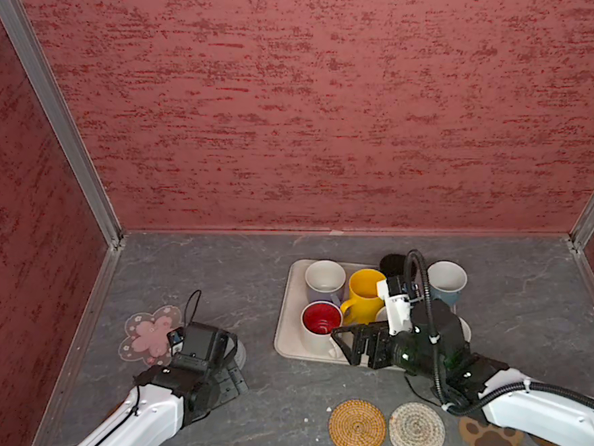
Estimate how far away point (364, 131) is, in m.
1.034
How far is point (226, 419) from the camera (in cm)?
93.4
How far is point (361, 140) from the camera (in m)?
1.050
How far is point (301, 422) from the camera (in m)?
0.931
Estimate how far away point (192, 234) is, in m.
1.247
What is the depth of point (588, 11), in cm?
85.0
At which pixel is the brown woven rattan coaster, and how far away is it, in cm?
(357, 427), 91.8 cm
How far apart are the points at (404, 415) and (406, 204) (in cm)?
52.1
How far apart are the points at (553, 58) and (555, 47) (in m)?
0.020
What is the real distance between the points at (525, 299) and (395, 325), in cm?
49.5
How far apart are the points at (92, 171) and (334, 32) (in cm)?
63.7
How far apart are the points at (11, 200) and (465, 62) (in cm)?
87.0
